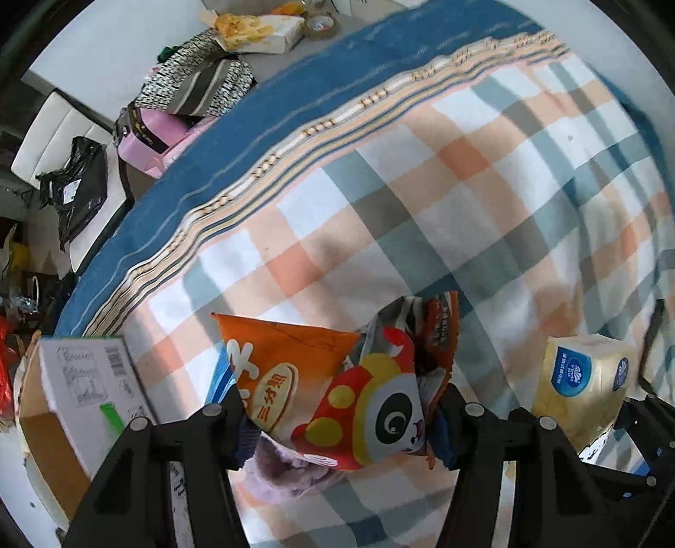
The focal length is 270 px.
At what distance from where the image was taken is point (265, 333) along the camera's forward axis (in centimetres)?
8.8

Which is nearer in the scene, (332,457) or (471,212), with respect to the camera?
(332,457)

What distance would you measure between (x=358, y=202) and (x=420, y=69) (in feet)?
0.442

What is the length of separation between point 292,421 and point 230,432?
0.021 meters

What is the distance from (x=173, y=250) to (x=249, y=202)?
8.0cm

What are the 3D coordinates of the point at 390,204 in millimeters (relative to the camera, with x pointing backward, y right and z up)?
(-163, 34, 44)

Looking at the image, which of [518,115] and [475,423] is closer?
[475,423]

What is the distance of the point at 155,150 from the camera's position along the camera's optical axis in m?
0.664

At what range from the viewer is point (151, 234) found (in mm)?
204

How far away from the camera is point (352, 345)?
0.084 meters

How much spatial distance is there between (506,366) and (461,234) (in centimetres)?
9.2

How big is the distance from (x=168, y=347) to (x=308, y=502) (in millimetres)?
171

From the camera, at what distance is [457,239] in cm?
15.3

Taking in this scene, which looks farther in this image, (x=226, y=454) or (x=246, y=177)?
(x=246, y=177)

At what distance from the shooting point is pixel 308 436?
0.067 m

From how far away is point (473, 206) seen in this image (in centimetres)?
15.0

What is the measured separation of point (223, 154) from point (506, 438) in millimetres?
256

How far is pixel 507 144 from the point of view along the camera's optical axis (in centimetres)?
14.4

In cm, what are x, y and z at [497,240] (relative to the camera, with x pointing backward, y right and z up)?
(-14.6, 10.0, 2.2)

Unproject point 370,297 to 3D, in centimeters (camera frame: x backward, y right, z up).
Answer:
(-16.1, 2.0, -1.4)

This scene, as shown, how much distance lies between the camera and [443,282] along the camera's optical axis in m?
0.153
